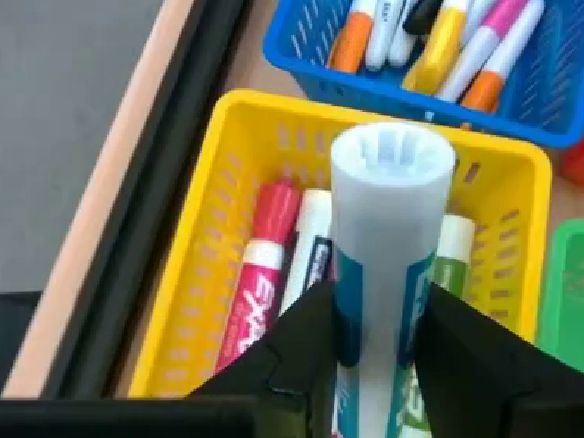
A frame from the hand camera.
Where along the depth axis is the point at 81,171, counting from the camera?
(A) 7220 mm
(B) 1183 mm
(C) 3951 mm
(D) 2162 mm
-> B
Distance of the blue basket seen at 567,78 from the lens?
(A) 293 mm
(B) 521 mm
(C) 164 mm
(D) 92 mm
-> C
The blue basket seen at 567,78 to the yellow basket seen at 206,232, how far?
(A) 539 mm
(B) 140 mm
(C) 1056 mm
(D) 275 mm
-> B
I'd like the distance from the camera to the yellow basket seen at 206,232.
(A) 414 mm
(B) 105 mm
(C) 166 mm
(D) 262 mm
-> C
